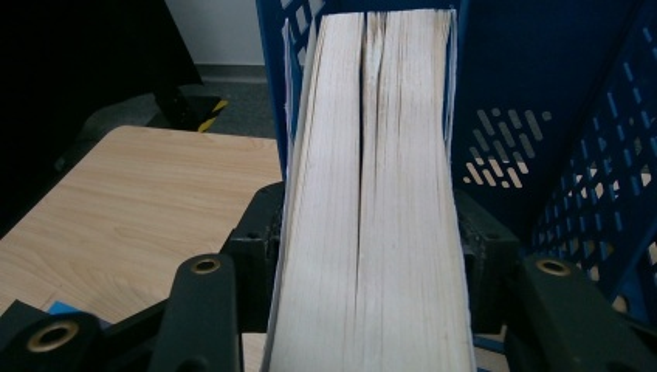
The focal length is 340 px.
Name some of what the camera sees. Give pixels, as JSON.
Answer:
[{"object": "book", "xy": [372, 192]}]

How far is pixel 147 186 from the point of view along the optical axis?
1.515 ft

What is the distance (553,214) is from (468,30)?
15.0 cm

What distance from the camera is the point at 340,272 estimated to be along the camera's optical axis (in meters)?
0.072

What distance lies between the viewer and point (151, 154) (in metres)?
0.506

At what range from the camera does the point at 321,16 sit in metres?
0.197

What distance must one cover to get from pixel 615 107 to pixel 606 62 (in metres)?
0.033

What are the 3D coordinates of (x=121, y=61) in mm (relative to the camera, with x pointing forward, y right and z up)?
(1385, -853, 516)

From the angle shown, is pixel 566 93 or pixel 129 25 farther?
pixel 129 25

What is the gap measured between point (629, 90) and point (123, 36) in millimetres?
1555

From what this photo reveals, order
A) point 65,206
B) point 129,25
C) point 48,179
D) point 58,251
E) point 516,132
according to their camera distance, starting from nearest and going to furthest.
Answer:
point 516,132
point 58,251
point 65,206
point 129,25
point 48,179

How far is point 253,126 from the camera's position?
1460 mm

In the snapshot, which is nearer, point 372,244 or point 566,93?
point 372,244

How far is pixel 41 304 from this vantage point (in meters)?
0.368

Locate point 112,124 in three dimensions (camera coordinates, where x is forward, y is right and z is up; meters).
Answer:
(1.641, -1.056, 0.299)

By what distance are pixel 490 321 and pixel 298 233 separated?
0.047m

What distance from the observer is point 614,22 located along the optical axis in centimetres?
17.9

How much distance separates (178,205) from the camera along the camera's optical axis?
16.89 inches
